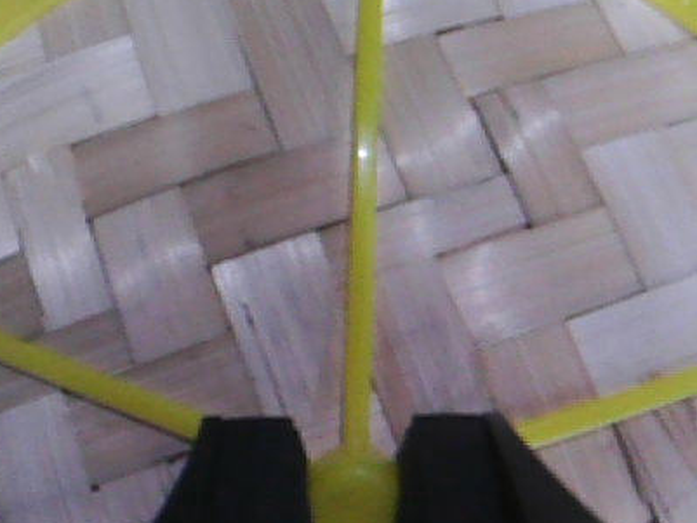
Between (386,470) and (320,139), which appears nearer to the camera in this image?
(386,470)

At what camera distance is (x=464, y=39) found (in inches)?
5.75

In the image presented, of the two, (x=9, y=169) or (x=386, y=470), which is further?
(x=9, y=169)

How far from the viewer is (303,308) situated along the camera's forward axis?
13.3 centimetres

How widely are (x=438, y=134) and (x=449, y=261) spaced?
0.070 ft

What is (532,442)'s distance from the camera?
132 millimetres

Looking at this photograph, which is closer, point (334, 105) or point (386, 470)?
point (386, 470)

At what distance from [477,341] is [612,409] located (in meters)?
0.024

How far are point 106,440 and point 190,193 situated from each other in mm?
40

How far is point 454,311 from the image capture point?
0.135m

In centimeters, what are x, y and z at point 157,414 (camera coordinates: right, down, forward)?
(-2.9, 2.3, 13.0)

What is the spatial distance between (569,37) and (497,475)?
0.084 metres

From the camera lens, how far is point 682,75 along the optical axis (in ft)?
0.495

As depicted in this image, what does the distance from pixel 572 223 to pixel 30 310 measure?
8.8cm

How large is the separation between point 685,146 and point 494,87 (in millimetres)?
35

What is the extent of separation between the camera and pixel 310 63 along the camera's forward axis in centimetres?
14.2

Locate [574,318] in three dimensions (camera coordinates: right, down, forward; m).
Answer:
(0.036, 0.009, 0.138)

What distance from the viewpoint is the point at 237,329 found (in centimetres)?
13.3

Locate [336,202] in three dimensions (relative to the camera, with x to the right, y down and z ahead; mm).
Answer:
(-2, -9, 137)

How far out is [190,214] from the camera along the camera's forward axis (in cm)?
13.7

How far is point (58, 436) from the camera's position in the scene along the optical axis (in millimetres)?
131
